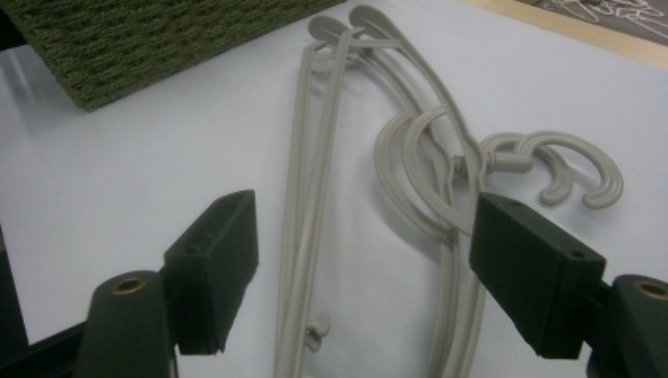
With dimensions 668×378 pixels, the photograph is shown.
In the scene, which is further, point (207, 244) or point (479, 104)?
point (479, 104)

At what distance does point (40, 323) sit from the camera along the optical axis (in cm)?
18.7

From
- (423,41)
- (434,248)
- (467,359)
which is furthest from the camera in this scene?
(423,41)

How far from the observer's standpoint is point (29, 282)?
0.204 metres

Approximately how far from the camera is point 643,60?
0.342 m

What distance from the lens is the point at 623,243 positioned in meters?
0.200

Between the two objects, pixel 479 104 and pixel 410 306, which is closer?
pixel 410 306

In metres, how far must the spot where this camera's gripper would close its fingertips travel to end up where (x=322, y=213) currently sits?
0.113

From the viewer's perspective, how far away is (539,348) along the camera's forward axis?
2.87 inches

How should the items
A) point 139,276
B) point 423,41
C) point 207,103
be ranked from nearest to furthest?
point 139,276
point 207,103
point 423,41

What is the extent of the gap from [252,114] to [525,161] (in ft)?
0.694

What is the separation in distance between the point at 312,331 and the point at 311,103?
0.192 meters

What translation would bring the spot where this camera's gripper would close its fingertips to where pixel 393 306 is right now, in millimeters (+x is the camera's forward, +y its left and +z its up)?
(71, -23, -57)

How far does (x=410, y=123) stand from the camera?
263mm

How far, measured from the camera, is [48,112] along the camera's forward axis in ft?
1.018

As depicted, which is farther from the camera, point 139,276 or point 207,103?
point 207,103

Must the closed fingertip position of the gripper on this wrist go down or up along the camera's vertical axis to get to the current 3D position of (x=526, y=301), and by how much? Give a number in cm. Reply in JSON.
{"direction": "down", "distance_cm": 1.9}

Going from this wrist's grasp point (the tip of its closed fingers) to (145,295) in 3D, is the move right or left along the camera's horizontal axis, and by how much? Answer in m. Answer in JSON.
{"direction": "left", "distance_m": 0.044}

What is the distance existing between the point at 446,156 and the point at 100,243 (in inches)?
9.21

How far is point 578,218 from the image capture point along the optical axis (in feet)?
0.698

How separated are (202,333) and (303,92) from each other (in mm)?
249

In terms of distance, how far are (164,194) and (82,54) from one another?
0.493 ft

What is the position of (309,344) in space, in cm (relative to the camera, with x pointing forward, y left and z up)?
(17.3, 1.2, -7.9)

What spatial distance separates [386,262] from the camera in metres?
0.200

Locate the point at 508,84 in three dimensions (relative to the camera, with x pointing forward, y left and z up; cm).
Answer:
(30.3, -15.5, 9.3)

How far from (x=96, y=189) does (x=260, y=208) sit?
0.126 meters

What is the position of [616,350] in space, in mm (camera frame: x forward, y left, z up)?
(61, -51, -29)
